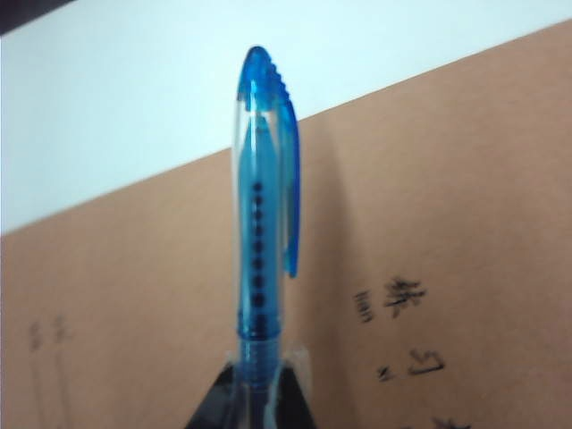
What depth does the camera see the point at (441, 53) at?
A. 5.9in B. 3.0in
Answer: A
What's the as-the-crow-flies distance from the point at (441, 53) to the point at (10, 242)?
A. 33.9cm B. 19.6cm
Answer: B
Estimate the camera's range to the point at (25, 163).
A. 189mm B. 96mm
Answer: A
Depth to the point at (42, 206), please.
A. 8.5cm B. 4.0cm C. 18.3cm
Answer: C
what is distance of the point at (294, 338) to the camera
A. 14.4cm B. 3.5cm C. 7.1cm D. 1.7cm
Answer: A
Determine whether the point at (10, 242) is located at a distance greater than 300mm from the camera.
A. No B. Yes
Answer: A
